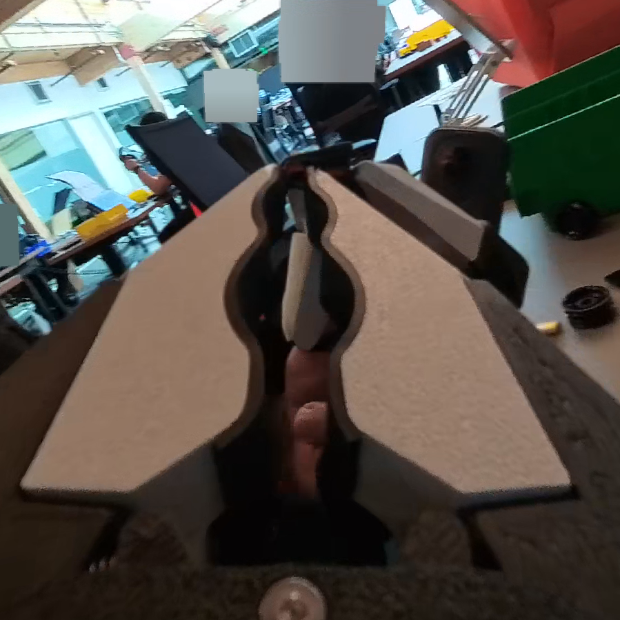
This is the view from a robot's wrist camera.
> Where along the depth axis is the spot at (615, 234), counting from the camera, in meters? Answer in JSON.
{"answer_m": 0.463}
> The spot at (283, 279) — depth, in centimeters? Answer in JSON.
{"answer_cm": 27.2}
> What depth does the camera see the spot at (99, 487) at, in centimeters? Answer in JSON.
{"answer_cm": 6.7}
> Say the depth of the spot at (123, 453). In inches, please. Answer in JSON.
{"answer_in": 2.8}
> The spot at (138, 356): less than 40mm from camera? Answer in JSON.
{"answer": false}
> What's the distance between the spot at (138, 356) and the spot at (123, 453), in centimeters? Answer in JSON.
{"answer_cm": 1.6}
